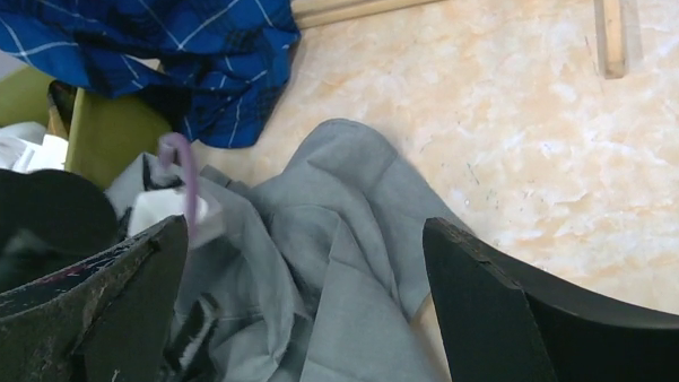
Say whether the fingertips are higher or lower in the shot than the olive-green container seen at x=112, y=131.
Lower.
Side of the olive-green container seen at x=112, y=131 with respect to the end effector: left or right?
Left.
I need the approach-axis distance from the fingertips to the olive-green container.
254mm.
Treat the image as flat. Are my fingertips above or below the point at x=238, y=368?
Above.
